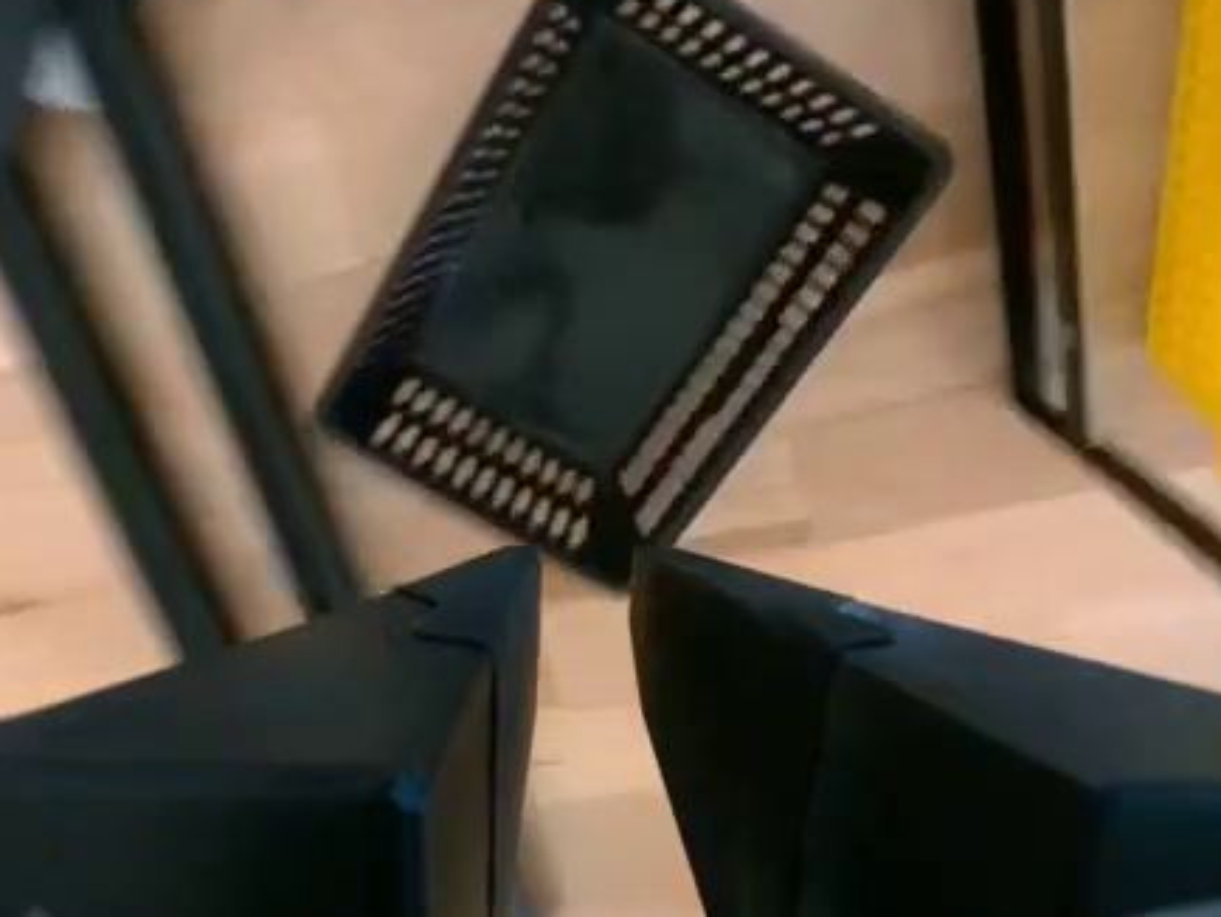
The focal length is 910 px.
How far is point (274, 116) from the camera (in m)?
0.290
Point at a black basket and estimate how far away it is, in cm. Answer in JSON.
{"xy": [690, 187], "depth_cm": 29.0}
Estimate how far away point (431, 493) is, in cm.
27.9
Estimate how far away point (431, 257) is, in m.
0.279
